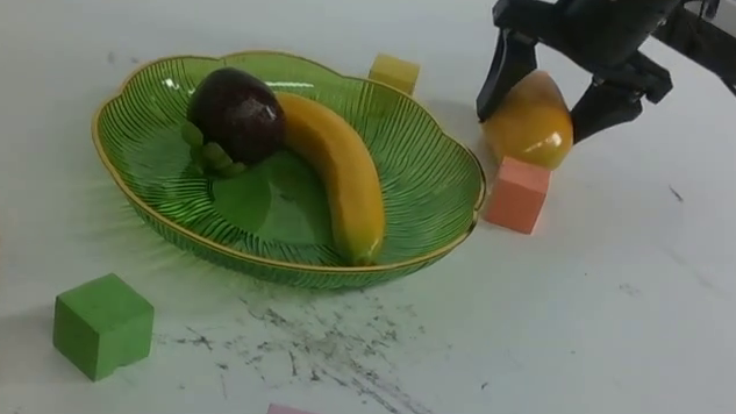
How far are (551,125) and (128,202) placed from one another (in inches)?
11.69

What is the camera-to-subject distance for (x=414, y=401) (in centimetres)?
58.7

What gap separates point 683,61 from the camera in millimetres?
1124

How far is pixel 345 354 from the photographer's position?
1.986 ft

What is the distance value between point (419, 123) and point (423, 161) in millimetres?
34

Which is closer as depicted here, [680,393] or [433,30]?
[680,393]

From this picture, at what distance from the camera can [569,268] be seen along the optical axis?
737 mm

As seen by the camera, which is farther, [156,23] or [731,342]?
[156,23]

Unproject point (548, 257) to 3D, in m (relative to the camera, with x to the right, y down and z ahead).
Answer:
(0.128, 0.036, 0.742)

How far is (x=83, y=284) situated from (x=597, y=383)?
313 millimetres

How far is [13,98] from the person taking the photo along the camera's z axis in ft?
2.43

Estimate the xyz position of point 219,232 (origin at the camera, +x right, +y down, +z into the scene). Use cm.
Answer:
(-9.2, 1.6, 64.8)

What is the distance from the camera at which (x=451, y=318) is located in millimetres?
658

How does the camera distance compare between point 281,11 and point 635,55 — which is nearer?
point 635,55

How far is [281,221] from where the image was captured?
0.67m

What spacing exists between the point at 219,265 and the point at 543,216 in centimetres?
26.8

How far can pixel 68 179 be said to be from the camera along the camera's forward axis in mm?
673
